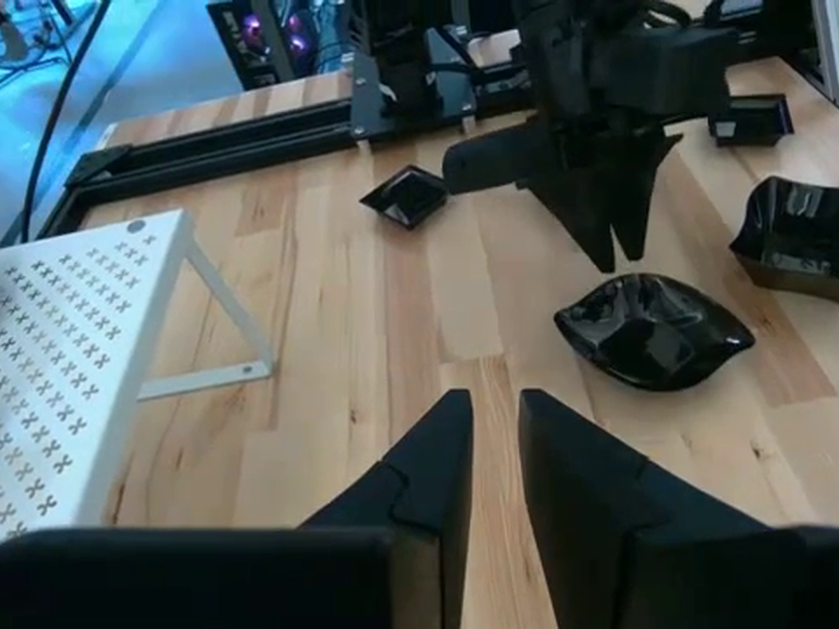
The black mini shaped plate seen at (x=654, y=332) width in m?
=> I'd say 0.077 metres.
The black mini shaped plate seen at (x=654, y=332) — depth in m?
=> 0.325 metres.
